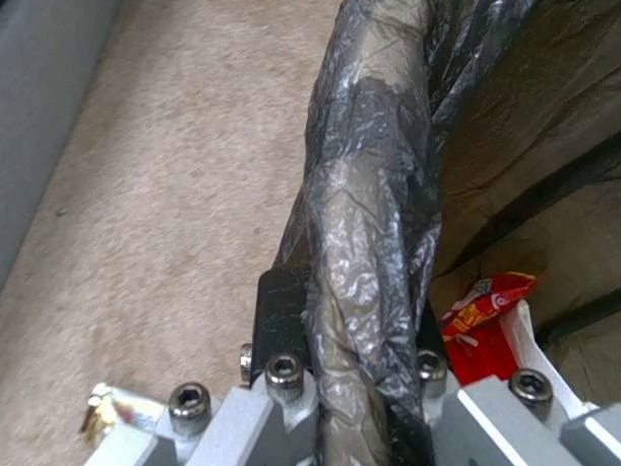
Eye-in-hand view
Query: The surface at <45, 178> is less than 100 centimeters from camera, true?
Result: yes
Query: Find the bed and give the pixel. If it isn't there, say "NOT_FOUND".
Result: NOT_FOUND
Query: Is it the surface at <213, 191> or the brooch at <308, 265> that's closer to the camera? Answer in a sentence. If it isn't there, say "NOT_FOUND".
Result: NOT_FOUND
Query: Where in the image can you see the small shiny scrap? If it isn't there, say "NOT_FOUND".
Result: <106, 406>
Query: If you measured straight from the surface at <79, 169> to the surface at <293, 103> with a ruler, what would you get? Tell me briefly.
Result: Straight line: 31.4 centimeters.
